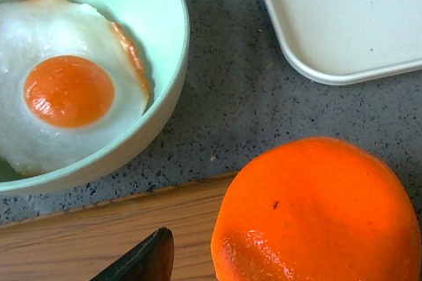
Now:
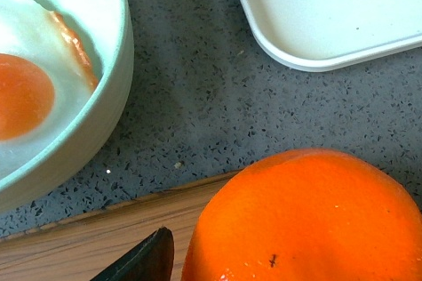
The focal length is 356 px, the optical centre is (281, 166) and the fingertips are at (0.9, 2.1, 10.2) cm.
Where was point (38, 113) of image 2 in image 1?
[102, 107]
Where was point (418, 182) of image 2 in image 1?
[420, 185]
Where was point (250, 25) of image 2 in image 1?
[279, 41]
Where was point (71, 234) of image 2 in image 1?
[124, 210]
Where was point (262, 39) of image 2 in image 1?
[289, 54]
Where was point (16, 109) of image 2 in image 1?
[85, 103]
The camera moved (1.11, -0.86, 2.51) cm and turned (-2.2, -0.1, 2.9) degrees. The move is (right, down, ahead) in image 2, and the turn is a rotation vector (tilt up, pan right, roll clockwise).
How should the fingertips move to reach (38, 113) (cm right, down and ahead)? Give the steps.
Match in image 1: (102, 107)
Lens distortion: small
Corrected for the turn = (102, 107) rotated by (2.2, 0.1, -2.9) degrees = (98, 102)
Disparity in x = 98 − 38 = 60 px
Pixels from centre = 98 − 281 = -183 px
Depth = (focal length × move right − pixels from centre × move ahead) ÷ disparity = (356 × 1.11 − (-183) × 2.51) ÷ 60 = (395.16 − (-459.33)) ÷ 60 = 854.49 ÷ 60 = 14.2 cm
Right of the camera = (x − centre x) × depth ÷ focal length = (38 − 281) × 14.2 ÷ 356 = -9.7 cm
Down from the camera = (y − centre y) × depth ÷ focal length = (113 − 166) × 14.2 ÷ 356 = -2.1 cm
From the fingertips = (right, down, depth) − fingertips = (-9.7, -2.1, 14.2) − (0.9, 2.1, 10.2) = (-10.6, -4.2, 4.0) cm
Between the fingers? no
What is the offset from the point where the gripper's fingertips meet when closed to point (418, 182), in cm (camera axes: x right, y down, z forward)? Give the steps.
Match in image 1: (420, 185)
Lens distortion: small
Corrected for the turn = (420, 185) rotated by (2.2, 0.1, -2.9) degrees = (421, 164)
Disparity in y = 164 − 182 = -18 px
Pixels from centre = 164 − 166 = -2 px
Depth = (focal length × move down − pixels from centre × move ahead) ÷ disparity = (356 × (-0.86) − (-2) × 2.51) ÷ (-18) = (-306.16 − (-5.02)) ÷ (-18) = -301.14 ÷ (-18) = 16.7 cm
Right of the camera = (x − centre x) × depth ÷ focal length = (418 − 281) × 16.7 ÷ 356 = 6.4 cm
Down from the camera = (y − centre y) × depth ÷ focal length = (182 − 166) × 16.7 ÷ 356 = 0.8 cm
From the fingertips = (right, down, depth) − fingertips = (6.4, 0.8, 16.7) − (0.9, 2.1, 10.2) = (5.5, -1.3, 6.5) cm
Between the fingers? no
